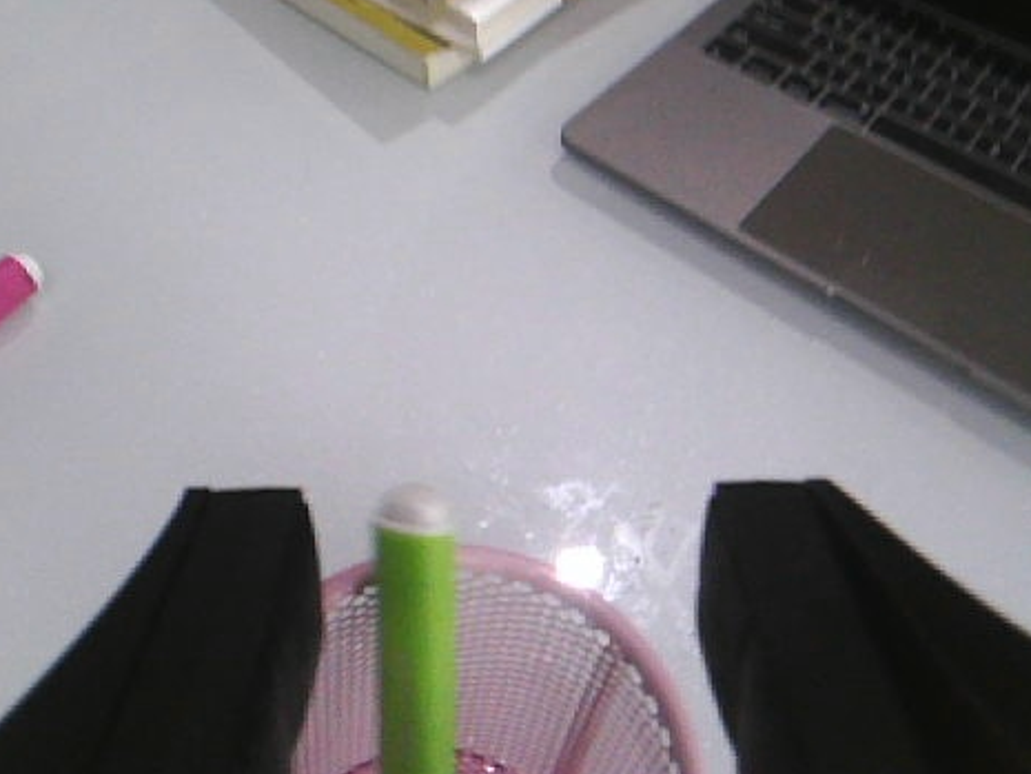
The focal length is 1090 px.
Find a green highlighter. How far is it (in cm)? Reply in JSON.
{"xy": [429, 757], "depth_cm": 20.7}
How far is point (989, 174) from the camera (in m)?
0.452
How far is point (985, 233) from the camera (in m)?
0.427
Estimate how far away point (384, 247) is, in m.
0.409
